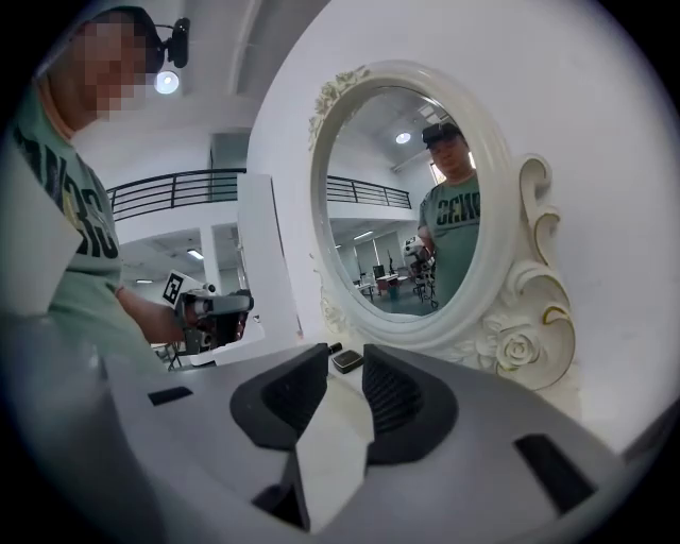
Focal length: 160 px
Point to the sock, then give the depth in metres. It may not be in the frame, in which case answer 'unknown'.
unknown
Do you see a square compact anywhere? Write 1 for yes and 0 for no.
1
